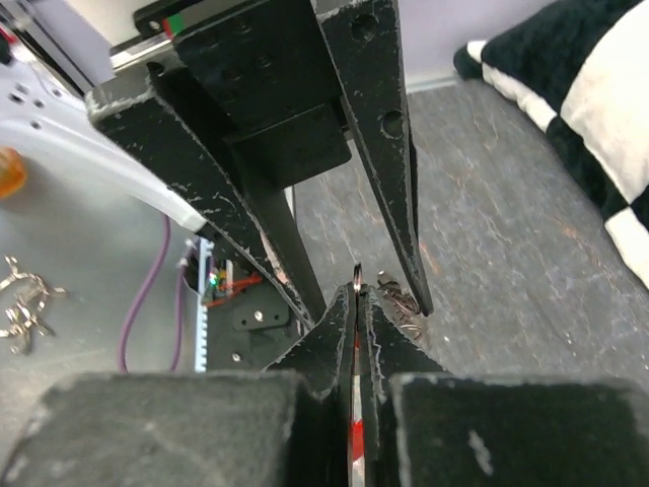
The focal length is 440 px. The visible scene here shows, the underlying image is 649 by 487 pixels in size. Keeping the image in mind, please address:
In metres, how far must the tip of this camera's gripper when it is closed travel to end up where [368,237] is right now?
0.41

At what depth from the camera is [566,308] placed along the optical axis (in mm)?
465

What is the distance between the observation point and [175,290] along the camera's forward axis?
571mm

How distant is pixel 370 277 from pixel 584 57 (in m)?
0.34

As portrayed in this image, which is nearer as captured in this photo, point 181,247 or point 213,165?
point 213,165

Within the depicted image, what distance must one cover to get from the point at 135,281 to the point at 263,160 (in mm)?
475

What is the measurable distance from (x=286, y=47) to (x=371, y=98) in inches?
1.15

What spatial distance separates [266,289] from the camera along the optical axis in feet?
1.76

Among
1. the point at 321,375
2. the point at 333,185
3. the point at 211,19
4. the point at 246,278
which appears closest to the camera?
the point at 321,375

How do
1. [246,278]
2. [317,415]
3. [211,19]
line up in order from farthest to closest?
1. [246,278]
2. [211,19]
3. [317,415]

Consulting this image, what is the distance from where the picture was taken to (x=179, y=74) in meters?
0.13

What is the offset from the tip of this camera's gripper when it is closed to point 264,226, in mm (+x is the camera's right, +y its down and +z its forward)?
(-32, -23, 7)

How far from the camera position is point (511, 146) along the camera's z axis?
0.57 m

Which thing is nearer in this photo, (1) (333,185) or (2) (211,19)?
(2) (211,19)

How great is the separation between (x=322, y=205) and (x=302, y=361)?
50.8 cm

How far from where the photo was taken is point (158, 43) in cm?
12.9

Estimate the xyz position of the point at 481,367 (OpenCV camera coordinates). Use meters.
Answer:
(0.169, 0.134, 0.458)

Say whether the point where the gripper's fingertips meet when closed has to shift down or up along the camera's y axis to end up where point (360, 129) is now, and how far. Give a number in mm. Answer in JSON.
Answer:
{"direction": "up", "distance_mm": 53}

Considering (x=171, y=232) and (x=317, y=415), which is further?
(x=171, y=232)

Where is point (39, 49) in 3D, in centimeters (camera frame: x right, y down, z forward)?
(-37.5, -25.7, 61.1)

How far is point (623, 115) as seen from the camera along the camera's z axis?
0.42m

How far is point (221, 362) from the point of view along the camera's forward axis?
1.692 ft

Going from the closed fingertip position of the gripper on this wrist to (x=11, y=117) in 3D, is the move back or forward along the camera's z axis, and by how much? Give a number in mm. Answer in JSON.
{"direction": "forward", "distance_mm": 218}

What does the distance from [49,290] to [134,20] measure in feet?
1.92

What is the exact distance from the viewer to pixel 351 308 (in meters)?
0.12

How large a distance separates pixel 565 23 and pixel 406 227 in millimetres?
462

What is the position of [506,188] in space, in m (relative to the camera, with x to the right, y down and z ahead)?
(0.234, -0.071, 0.544)
